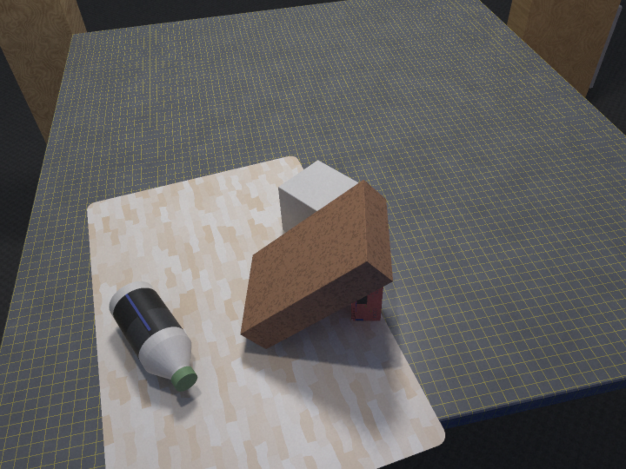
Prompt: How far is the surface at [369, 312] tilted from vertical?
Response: Roughly 0°.

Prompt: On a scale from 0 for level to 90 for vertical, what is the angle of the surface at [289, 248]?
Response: Roughly 42°.

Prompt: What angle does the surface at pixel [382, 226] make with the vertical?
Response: Roughly 42°.

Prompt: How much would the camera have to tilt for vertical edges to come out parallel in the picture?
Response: Roughly 45°.

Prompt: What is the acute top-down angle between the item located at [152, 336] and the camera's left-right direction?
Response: Roughly 53°.

